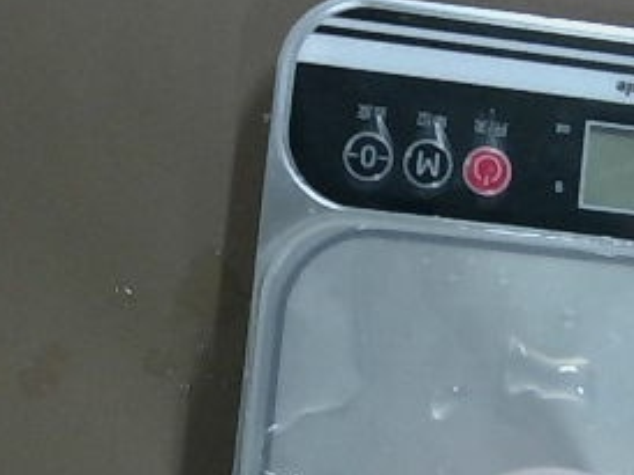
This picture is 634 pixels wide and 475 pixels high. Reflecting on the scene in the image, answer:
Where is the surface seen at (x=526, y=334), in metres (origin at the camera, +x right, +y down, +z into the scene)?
(0.047, 0.022, 0.240)

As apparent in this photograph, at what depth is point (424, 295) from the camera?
239 millimetres

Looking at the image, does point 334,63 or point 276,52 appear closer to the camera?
point 334,63

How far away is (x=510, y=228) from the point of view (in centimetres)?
24.9

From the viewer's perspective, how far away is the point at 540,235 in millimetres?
245

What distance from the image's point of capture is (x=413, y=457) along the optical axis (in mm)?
238

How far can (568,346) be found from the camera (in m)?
0.240

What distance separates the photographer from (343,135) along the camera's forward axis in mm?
255

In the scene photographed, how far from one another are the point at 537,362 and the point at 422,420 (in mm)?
29

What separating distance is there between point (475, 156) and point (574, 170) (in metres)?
0.025

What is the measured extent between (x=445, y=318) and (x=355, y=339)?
2.1 centimetres

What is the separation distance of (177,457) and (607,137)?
0.133 m

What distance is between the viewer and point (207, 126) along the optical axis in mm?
274

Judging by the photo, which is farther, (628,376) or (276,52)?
(276,52)

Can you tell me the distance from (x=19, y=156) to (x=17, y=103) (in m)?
0.013

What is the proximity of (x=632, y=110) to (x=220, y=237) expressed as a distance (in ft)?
0.351

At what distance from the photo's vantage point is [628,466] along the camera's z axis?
0.241 meters

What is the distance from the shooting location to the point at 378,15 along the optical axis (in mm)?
256

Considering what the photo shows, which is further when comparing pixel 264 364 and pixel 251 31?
pixel 251 31

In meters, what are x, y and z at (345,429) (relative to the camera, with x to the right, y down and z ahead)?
(0.006, 0.042, 0.238)

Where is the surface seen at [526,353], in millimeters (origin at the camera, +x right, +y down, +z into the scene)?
(47, 26, 240)
